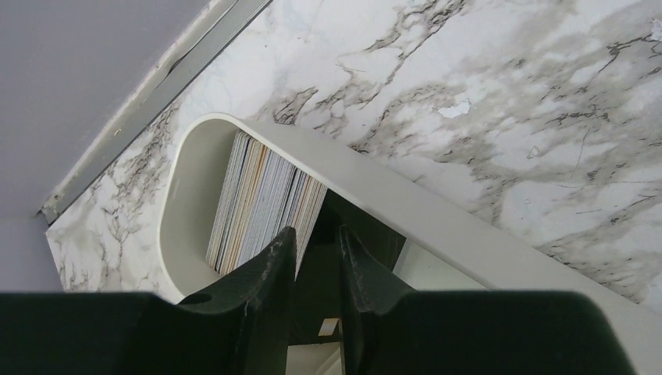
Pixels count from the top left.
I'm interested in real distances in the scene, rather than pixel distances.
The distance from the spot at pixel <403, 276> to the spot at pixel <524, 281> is eighty-six millimetres.
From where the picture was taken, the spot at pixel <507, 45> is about one hundred sixty-five millimetres away.
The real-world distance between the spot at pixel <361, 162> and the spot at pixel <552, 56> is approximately one hundred three millimetres.
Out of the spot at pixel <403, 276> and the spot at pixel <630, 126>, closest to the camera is the spot at pixel <630, 126>.
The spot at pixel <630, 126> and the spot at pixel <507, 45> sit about sixty-four millimetres from each other.
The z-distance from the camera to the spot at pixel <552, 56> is one hundred fifty-six millimetres.
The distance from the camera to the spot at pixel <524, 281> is one hundred twenty millimetres.
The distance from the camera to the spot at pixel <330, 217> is one hundred sixty-five millimetres.
